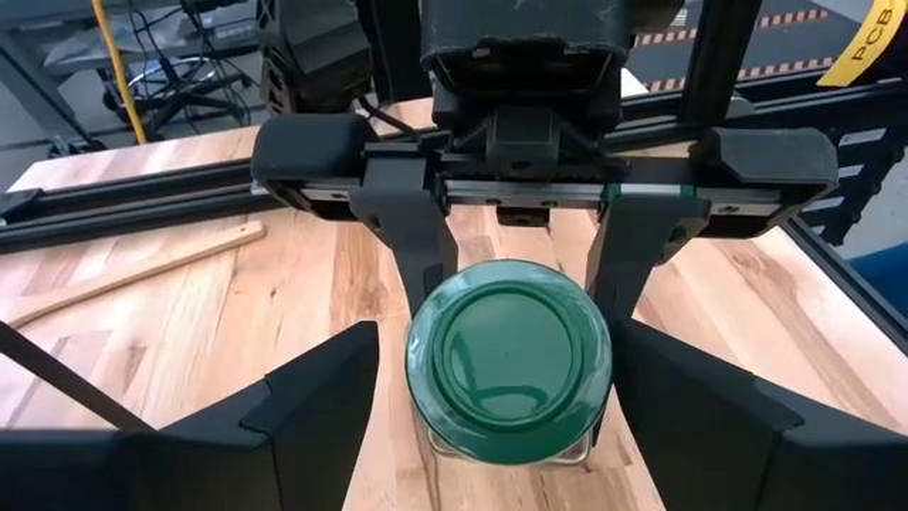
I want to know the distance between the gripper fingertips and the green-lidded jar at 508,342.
Around 0.011 m, I'd say.
